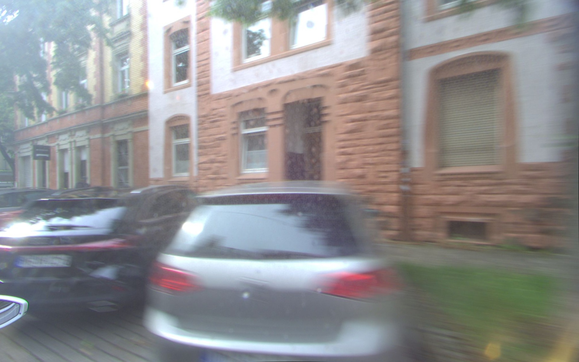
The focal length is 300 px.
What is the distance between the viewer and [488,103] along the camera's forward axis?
248 inches

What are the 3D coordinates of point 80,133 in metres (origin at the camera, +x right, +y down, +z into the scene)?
(-10.68, -2.61, 15.12)

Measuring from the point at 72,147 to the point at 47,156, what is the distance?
2.32 meters

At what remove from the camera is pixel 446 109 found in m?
6.73

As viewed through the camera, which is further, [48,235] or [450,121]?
[450,121]

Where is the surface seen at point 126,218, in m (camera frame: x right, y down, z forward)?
(-1.78, 0.34, 3.24)

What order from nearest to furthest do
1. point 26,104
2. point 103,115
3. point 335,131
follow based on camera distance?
point 335,131 < point 26,104 < point 103,115

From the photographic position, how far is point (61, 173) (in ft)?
53.8

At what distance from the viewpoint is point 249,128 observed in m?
10.0

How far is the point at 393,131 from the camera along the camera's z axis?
6.90 meters

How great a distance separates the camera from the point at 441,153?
6.77 metres

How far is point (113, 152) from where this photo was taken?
539 inches

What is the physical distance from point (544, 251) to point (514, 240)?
50cm

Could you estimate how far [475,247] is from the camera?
244 inches

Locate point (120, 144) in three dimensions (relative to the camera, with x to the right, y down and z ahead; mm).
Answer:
(-7847, -1877, 13723)

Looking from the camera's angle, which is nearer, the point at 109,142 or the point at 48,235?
the point at 48,235

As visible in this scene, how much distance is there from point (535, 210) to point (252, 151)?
7.32m

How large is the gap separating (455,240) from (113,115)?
14510 mm

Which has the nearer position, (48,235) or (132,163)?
(48,235)

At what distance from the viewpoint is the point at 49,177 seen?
727 inches

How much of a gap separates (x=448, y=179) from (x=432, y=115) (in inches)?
57.2

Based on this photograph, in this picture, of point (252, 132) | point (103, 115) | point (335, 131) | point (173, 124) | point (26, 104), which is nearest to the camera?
point (335, 131)

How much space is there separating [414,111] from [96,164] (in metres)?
14.4
